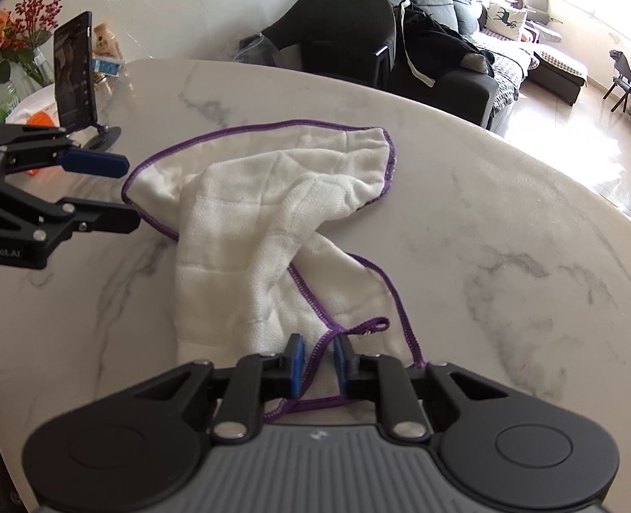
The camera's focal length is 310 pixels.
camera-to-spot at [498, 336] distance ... 164 millimeters
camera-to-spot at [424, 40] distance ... 831 millimeters
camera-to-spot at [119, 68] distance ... 528 millimeters
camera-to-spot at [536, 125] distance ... 1600 millimeters
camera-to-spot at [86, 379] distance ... 165 millimeters
